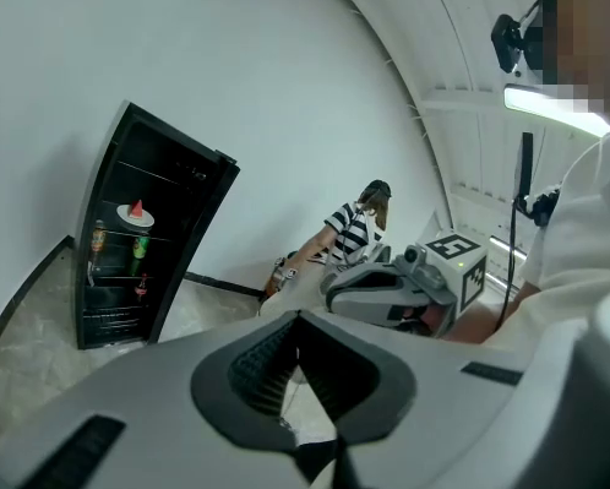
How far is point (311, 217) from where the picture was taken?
around 172.6 centimetres

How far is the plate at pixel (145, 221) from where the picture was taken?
around 60.2 centimetres

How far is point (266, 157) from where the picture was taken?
around 123.5 centimetres

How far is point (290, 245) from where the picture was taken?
around 178.3 centimetres

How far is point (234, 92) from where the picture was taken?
around 89.9 centimetres

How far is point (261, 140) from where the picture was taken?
around 115.2 centimetres

